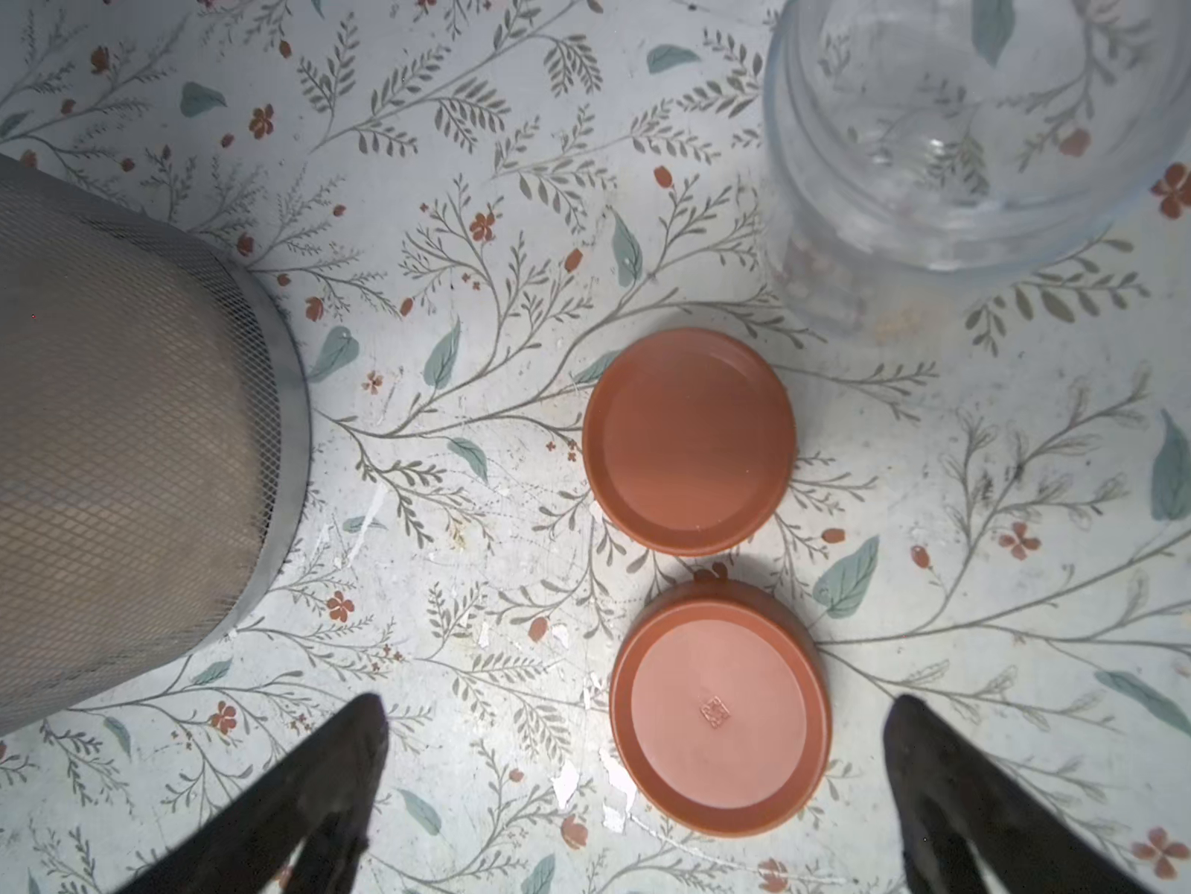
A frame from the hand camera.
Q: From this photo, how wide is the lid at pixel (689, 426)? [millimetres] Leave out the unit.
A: 80
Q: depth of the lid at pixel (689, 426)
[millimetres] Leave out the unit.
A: 193
